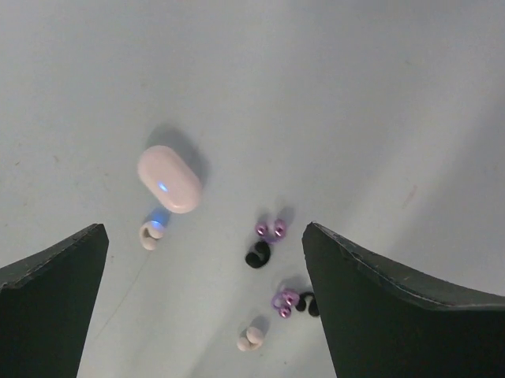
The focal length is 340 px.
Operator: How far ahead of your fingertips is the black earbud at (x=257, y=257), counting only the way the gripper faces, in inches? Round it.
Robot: 3 in
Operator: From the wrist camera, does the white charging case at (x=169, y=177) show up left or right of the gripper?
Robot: left
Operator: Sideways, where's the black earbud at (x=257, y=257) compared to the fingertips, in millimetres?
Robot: 50 mm right
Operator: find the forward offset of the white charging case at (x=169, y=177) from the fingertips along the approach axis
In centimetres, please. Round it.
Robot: 12 cm
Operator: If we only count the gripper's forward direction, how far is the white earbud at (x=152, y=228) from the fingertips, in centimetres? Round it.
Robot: 9 cm
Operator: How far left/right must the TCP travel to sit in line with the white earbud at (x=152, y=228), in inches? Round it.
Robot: 2 in left
